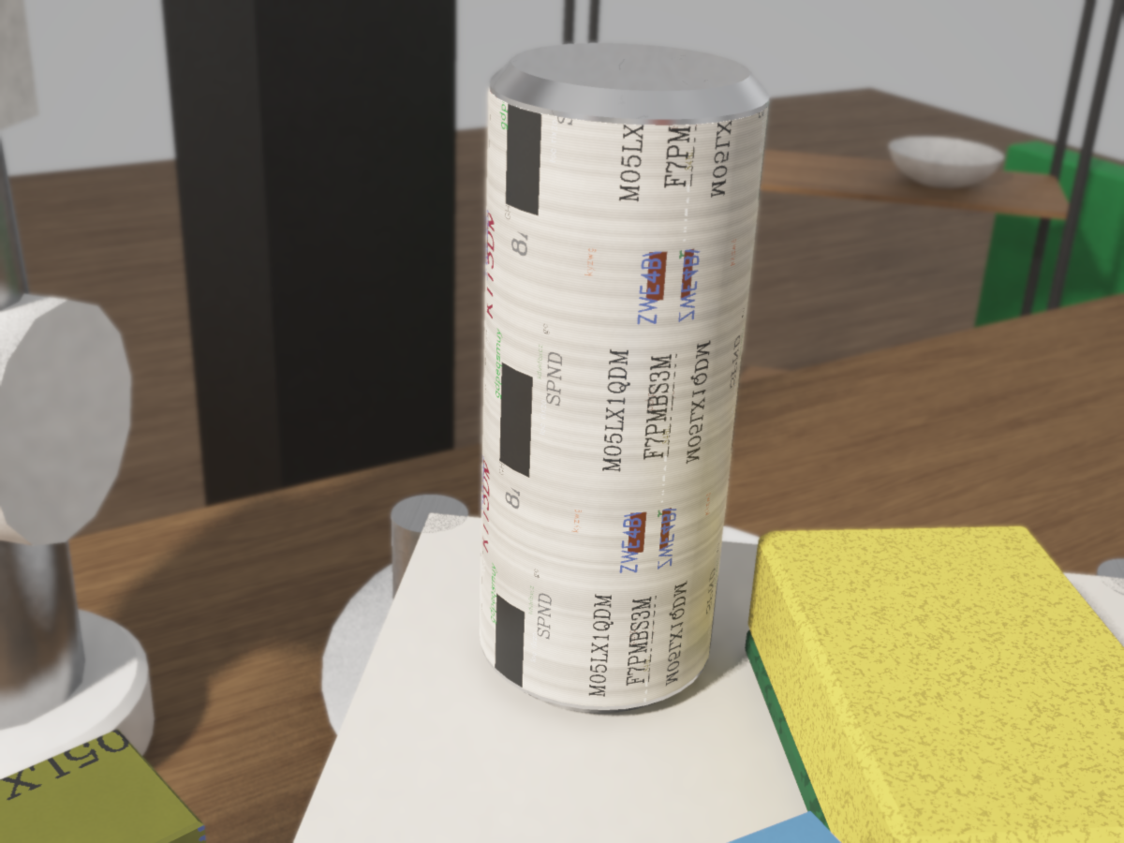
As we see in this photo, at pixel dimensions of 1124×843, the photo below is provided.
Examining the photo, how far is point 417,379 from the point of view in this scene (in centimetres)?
207.6

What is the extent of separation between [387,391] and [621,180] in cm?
184.4

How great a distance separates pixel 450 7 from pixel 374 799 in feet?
5.672

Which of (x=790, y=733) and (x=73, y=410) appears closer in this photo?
(x=790, y=733)

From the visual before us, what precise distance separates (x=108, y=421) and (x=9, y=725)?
12.6 centimetres

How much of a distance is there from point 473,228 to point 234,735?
360.3cm

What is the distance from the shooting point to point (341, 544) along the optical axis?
71.9cm

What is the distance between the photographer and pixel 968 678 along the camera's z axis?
9.88 inches

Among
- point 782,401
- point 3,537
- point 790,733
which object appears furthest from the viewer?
point 782,401

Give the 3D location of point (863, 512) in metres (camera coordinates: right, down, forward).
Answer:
(0.175, 0.053, 0.774)

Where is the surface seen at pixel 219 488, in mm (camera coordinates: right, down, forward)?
(-603, 118, 2342)

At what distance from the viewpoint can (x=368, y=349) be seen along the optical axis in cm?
200.8

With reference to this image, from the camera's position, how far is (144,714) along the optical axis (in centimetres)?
55.5

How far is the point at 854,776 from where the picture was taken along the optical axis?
23.4 cm

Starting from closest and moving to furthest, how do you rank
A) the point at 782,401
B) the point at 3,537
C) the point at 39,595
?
the point at 3,537
the point at 39,595
the point at 782,401

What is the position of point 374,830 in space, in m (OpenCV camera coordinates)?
(-0.036, 0.078, 0.254)

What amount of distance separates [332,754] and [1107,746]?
0.488ft

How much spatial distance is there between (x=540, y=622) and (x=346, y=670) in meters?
0.330

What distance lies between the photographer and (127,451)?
2.693m

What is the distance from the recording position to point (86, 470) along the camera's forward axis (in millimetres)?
501

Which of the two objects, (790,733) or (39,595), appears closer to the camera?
(790,733)

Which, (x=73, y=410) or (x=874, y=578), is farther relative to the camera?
(x=73, y=410)

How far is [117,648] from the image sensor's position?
1.869 feet
